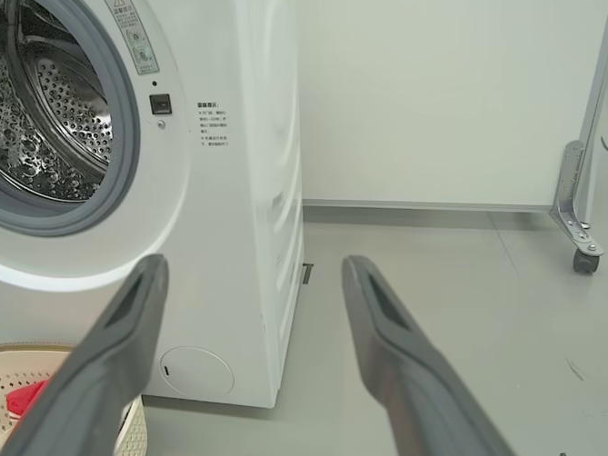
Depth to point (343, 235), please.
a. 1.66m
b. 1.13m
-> b
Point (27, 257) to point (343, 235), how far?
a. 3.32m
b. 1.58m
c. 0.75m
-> c
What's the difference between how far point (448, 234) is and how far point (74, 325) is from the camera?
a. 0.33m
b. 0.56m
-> b
